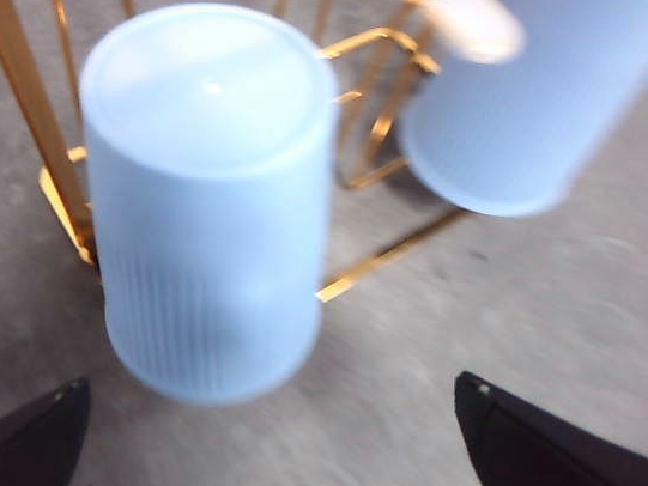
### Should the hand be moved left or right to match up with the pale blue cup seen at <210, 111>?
Left.

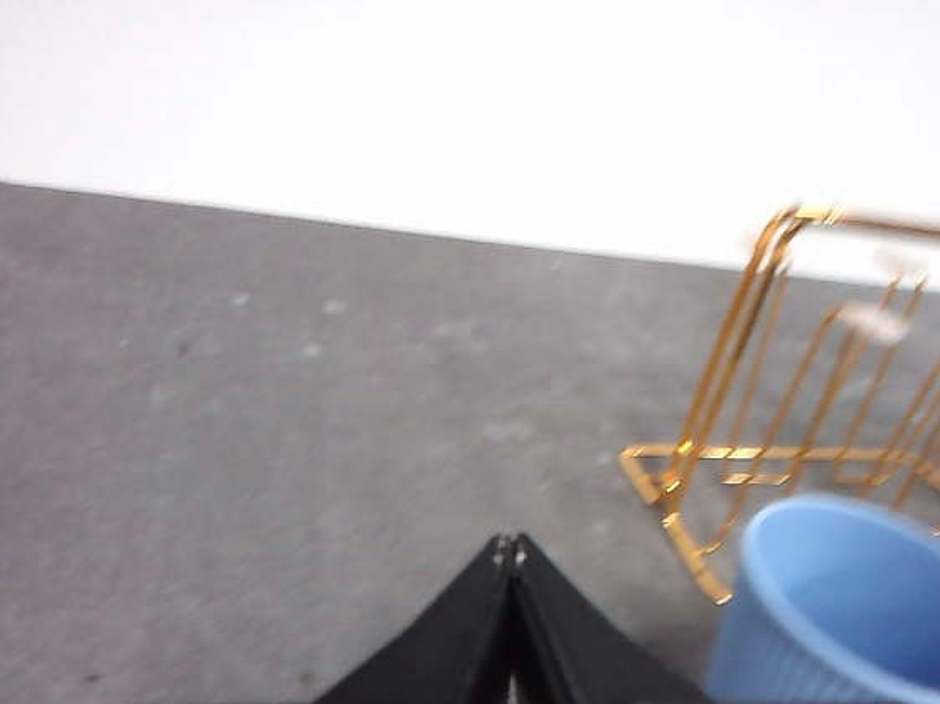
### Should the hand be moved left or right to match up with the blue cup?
Right.

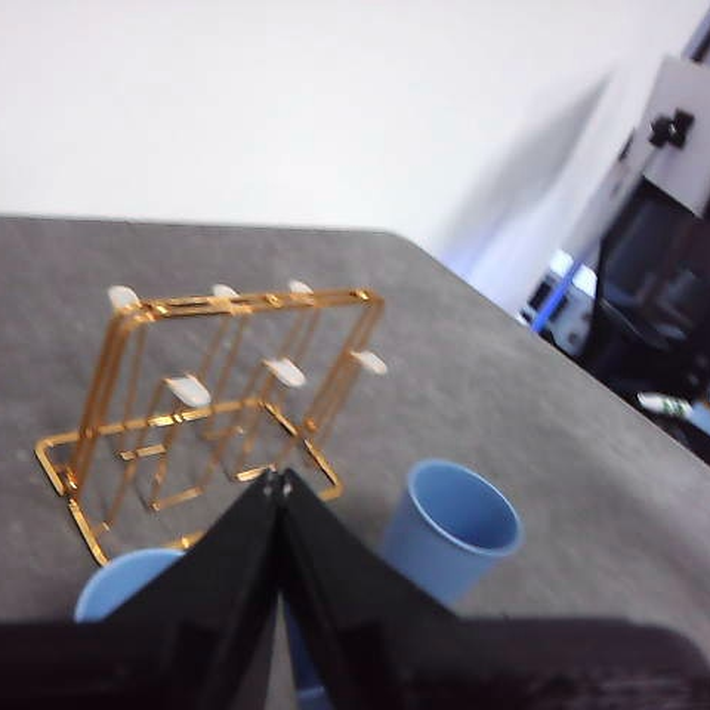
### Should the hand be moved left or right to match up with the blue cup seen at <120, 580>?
Left.

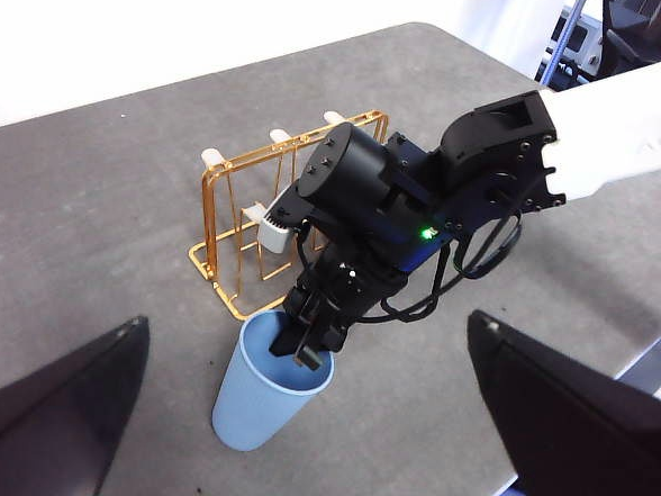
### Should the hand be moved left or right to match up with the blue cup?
Left.

